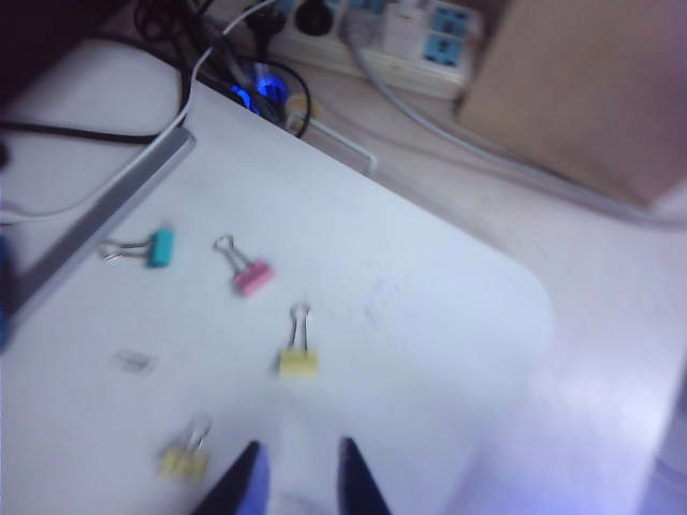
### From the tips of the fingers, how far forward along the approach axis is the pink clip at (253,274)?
Looks like 23.1 cm.

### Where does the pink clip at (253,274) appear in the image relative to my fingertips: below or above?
In the image, the pink clip at (253,274) is above the fingertips.

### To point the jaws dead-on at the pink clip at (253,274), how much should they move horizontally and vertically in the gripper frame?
To center the pink clip at (253,274) on the tool axis, the gripper moves 6.3 cm left and 9.7 cm down.

